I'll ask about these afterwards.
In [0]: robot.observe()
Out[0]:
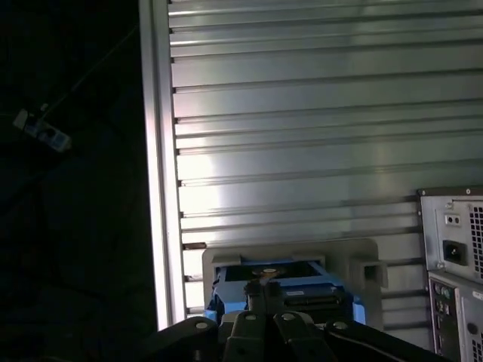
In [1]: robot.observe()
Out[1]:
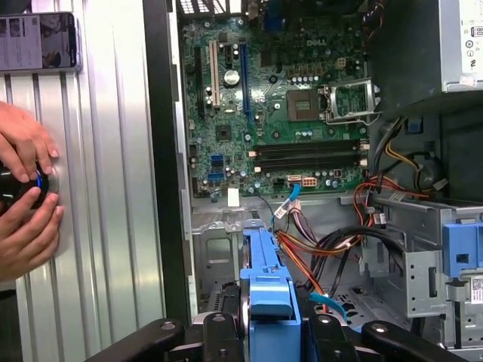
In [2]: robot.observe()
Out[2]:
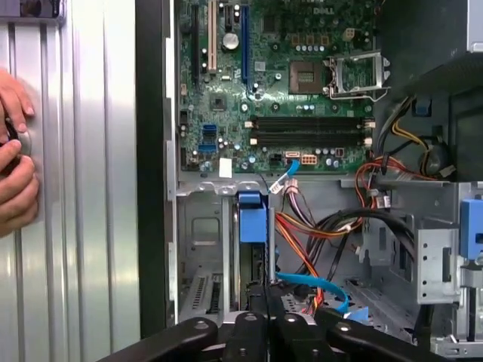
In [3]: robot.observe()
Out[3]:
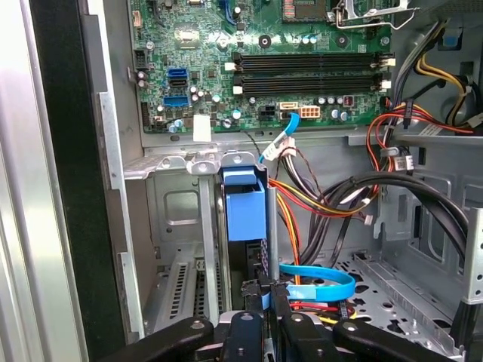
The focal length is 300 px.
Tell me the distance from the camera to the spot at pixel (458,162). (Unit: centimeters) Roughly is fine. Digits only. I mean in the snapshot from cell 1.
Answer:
38
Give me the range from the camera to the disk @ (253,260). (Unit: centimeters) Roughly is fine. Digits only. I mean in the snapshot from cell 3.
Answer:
17
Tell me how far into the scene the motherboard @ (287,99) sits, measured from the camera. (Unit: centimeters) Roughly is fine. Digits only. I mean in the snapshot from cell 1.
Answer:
40
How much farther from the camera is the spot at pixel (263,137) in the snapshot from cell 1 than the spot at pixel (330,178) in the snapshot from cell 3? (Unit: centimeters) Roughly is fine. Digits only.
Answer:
9
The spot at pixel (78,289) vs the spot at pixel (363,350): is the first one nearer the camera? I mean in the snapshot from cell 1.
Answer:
nope
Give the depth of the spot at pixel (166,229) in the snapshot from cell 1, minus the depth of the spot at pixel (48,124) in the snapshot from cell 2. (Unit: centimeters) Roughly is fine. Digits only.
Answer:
-13
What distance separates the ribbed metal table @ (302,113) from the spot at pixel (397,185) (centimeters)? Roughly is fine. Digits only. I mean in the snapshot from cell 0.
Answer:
15
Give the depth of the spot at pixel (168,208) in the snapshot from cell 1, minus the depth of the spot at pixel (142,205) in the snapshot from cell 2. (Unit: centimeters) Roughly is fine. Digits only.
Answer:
4
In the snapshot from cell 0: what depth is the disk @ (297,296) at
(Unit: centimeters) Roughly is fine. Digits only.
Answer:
22
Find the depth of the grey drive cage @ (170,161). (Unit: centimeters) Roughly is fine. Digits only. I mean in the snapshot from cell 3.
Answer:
15
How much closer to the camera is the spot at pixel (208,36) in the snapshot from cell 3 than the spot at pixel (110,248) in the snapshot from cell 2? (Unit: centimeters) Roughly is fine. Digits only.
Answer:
12
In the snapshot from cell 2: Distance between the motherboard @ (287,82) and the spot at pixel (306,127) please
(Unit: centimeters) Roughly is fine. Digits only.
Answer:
6
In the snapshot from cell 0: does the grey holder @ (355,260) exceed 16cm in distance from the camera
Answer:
yep
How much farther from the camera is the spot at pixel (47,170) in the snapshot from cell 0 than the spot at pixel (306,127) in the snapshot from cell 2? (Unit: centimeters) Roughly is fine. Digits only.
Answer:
82
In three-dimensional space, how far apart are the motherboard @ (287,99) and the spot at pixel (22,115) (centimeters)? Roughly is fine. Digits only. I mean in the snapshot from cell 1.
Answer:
36
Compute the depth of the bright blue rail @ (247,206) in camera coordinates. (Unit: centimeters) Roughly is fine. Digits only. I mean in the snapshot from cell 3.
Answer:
16
